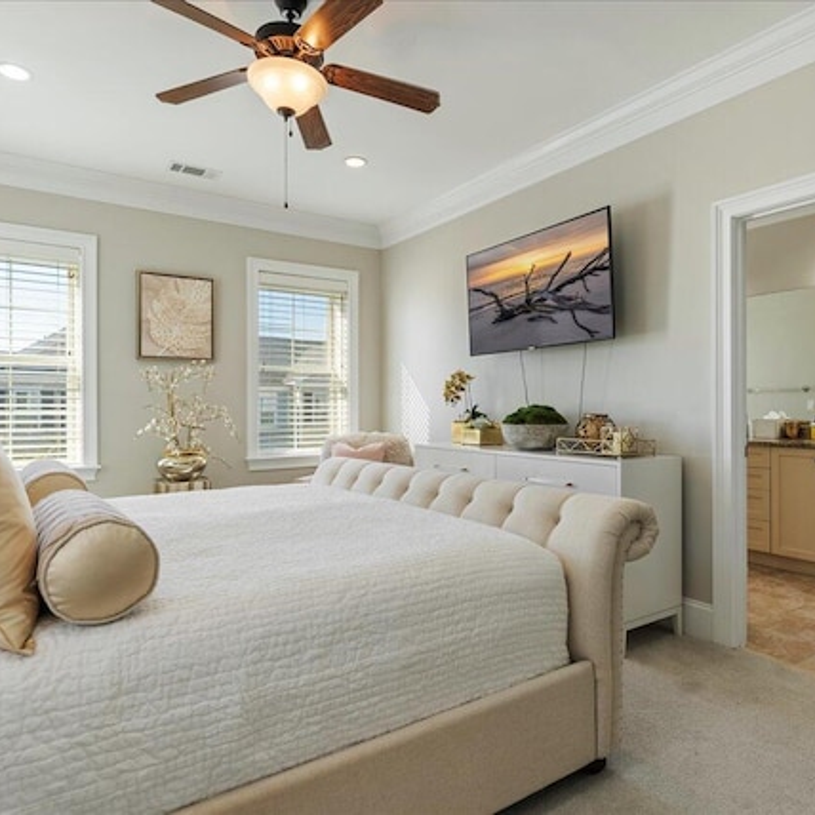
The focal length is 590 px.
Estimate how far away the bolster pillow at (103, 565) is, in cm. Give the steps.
Opposite edges: (86, 490), (86, 625)
Actual size: about 25.4 cm
Apparent size = 625 - 490 = 135 px
Depth = focal length * actual size / apparent size = 590 * 25.4 / 135 = 111.0 cm
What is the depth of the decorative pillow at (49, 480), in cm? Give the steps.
Opposite edges: (26, 495), (82, 478)
Actual size: about 17.9 cm
Apparent size = sqrt((82 - 26)^2 + (495 - 478)^2) = 59 px
Depth = focal length * actual size / apparent size = 590 * 17.9 / 59 = 179.0 cm
